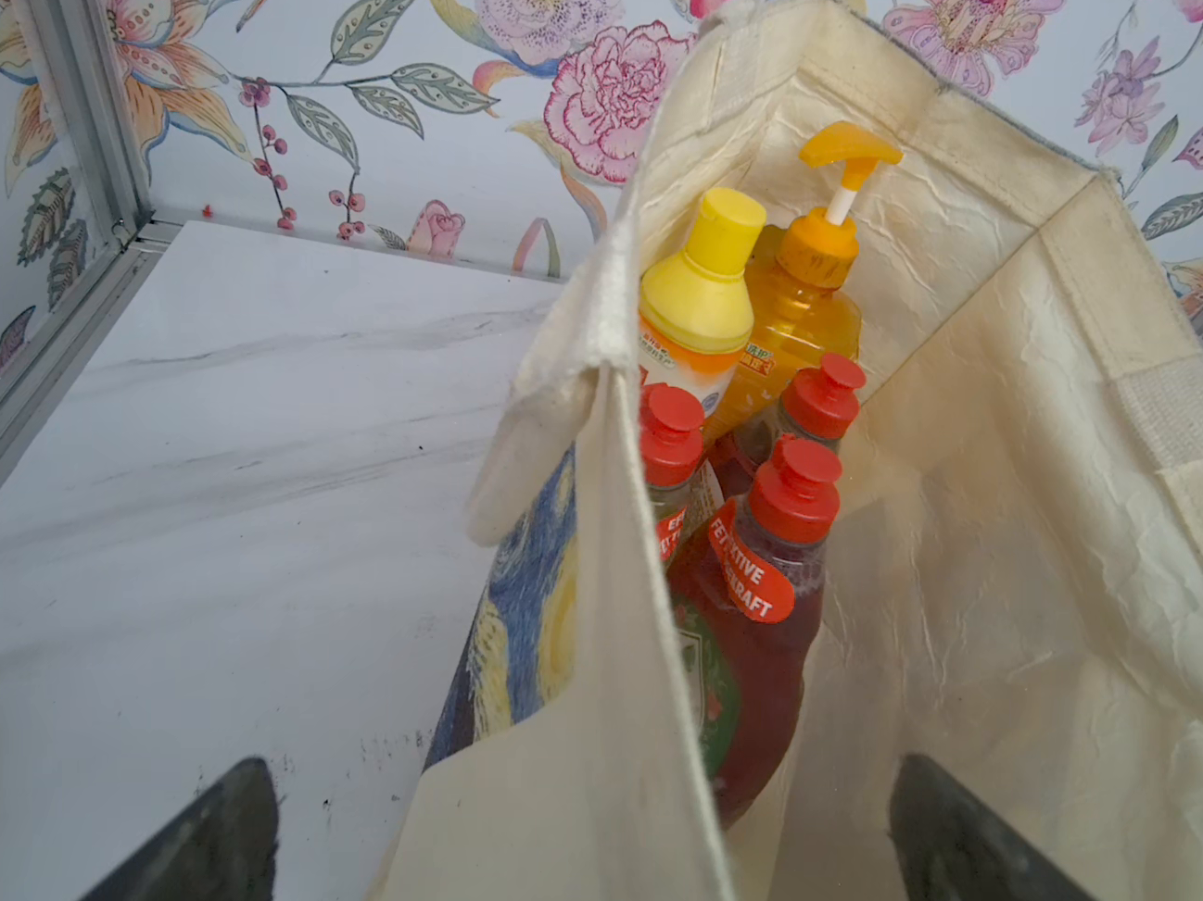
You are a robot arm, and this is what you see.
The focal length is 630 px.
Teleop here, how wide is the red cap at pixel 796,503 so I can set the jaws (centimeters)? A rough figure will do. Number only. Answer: 3
